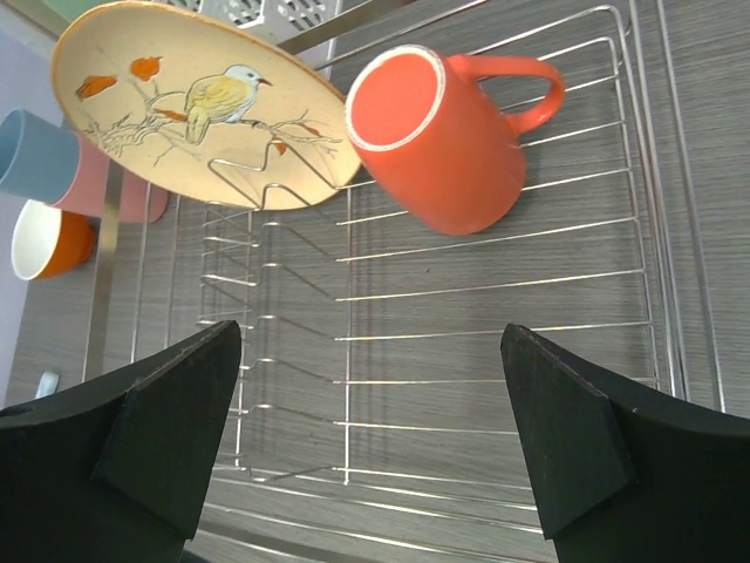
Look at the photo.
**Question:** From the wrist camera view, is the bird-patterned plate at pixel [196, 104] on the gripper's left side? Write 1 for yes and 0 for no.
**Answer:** 1

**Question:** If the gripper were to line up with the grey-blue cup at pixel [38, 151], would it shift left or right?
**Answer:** left

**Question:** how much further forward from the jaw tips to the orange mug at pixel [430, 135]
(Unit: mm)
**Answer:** 108

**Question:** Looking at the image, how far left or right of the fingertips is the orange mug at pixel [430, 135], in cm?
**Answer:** right: 2.8

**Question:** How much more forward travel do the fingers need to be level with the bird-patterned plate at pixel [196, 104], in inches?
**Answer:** 8.1

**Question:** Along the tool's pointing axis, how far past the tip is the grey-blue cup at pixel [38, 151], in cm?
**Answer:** 25.7

